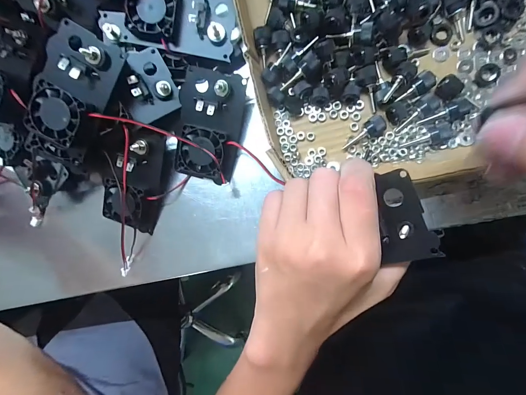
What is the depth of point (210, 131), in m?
0.223
